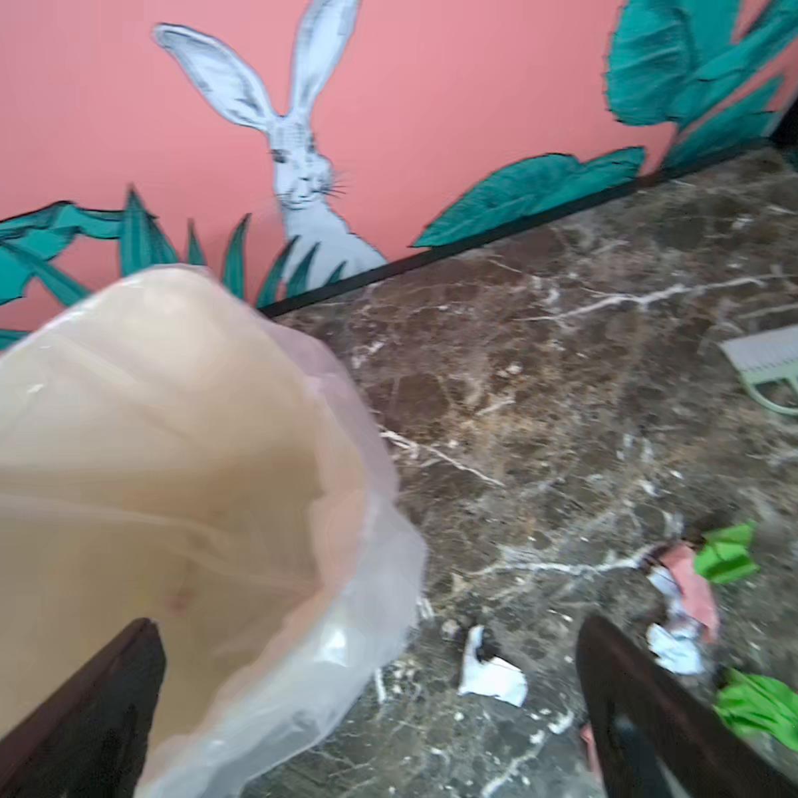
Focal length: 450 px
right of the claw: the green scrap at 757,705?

yes

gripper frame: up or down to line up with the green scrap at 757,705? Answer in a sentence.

In gripper coordinates, pointing straight at the green scrap at 757,705 requires the gripper to move down.

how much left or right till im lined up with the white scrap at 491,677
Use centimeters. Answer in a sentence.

The left-right offset of the white scrap at 491,677 with respect to the end effector is 10.5cm to the right.

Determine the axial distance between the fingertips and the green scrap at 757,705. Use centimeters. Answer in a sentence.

Along the gripper's pointing direction, the green scrap at 757,705 lies ahead of the fingertips by 12.9cm.

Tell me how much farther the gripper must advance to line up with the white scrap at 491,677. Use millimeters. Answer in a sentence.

The approach depth from the fingertips to the white scrap at 491,677 is about 162mm.

